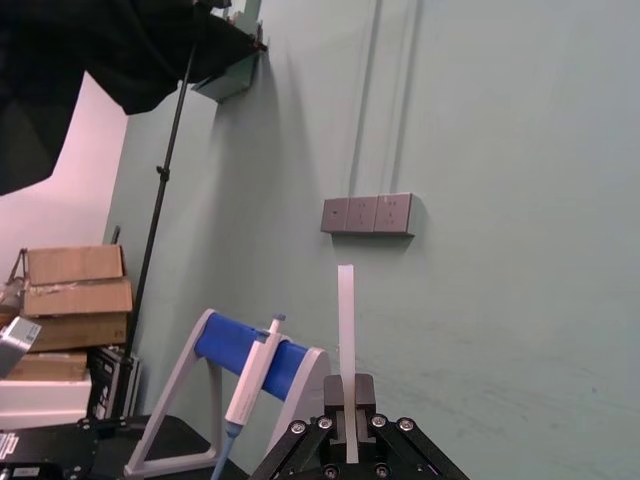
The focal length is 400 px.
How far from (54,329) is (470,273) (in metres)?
1.684

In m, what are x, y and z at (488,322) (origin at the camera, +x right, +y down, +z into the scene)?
(0.297, 0.138, 0.708)

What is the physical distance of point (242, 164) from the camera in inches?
55.23

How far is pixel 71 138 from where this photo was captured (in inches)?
89.43

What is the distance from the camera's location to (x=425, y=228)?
0.837 m

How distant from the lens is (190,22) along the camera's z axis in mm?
1183

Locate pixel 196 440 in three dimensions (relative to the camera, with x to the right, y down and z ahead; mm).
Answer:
(-254, 388, 780)

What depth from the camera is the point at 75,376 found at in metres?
1.586

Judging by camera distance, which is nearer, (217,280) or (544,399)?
(544,399)

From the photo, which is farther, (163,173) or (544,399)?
(163,173)

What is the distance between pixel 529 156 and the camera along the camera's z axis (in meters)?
0.712

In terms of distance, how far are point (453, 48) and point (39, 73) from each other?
3.743 ft

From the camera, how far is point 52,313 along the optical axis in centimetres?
158.2

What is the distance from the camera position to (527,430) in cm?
63.2

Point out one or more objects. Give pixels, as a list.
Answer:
- rod (347,331)

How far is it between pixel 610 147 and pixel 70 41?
53.72 inches

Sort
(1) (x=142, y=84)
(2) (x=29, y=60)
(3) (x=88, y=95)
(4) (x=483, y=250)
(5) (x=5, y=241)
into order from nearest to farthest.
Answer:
1. (4) (x=483, y=250)
2. (2) (x=29, y=60)
3. (1) (x=142, y=84)
4. (5) (x=5, y=241)
5. (3) (x=88, y=95)

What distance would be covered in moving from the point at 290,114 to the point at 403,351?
2.694ft
